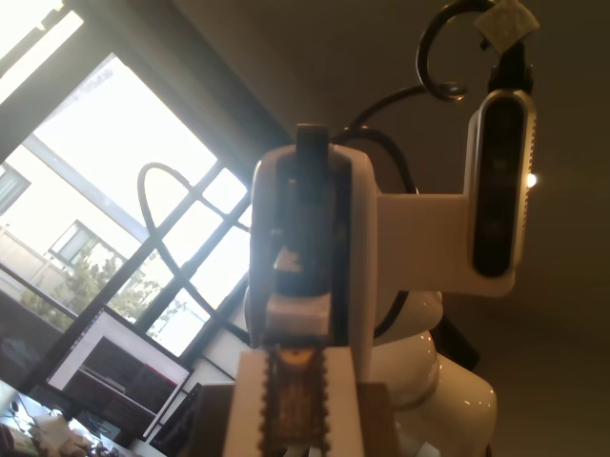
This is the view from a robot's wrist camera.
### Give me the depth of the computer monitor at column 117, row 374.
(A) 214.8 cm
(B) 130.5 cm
A

